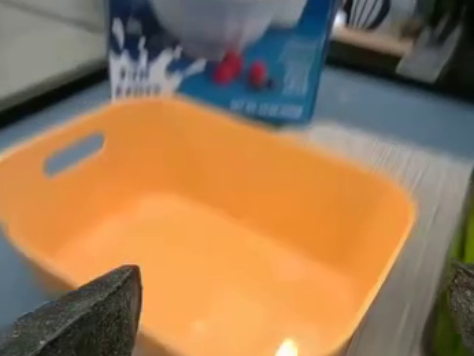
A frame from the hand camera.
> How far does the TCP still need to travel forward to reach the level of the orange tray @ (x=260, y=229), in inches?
about 7.3 in
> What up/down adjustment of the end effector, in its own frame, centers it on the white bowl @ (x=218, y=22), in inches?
3.1 in up
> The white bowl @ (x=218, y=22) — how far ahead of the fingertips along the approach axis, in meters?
about 0.324 m
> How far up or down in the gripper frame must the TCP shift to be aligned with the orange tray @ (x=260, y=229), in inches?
2.3 in down
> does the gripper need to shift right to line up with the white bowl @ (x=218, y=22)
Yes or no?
no
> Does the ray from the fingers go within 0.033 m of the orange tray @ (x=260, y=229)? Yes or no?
no
